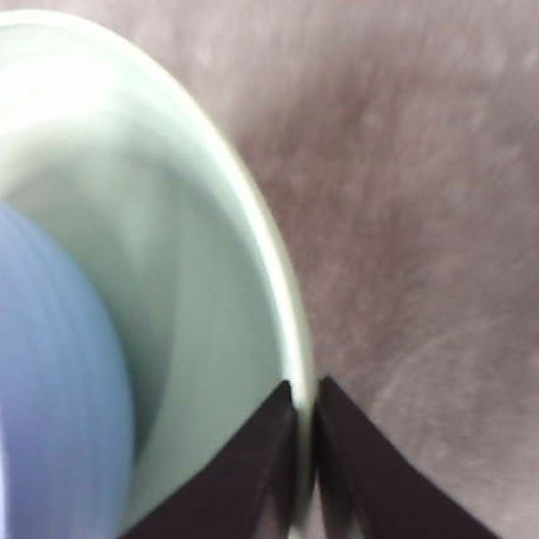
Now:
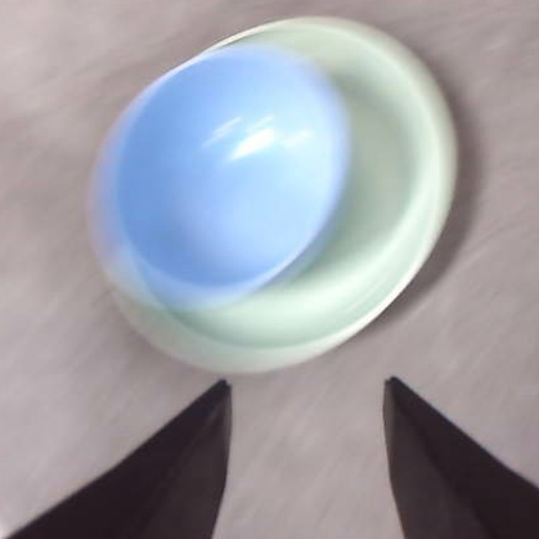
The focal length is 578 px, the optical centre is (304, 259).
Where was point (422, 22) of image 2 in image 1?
[283, 121]
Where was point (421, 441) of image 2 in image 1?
on the gripper
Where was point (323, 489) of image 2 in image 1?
out of view
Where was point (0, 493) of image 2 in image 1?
out of view
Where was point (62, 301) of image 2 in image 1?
out of view
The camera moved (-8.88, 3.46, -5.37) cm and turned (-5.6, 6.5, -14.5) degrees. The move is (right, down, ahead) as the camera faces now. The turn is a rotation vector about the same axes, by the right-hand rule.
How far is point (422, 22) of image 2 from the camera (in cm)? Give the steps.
Match in image 1: (283, 121)
Lens distortion: small
Corrected for the turn = (283, 121) rotated by (5.6, -6.5, 14.5) degrees = (260, 50)
Parallax in x = 260 - 422 = -162 px
Pixels from centre = 260 - 304 = -44 px
Depth = (focal length × move right - pixels from centre × move ahead) / parallax = (578 × (-8.88) - (-44) × (-5.37)) / (-162) = (-5132.64 - 236.28) / (-162) = -5368.92 / (-162) = 33.1 cm
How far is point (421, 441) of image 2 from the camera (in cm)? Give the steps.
Match in image 1: it moves with the camera, so can't triangulate
Depth by eye ≈ 9.3 cm
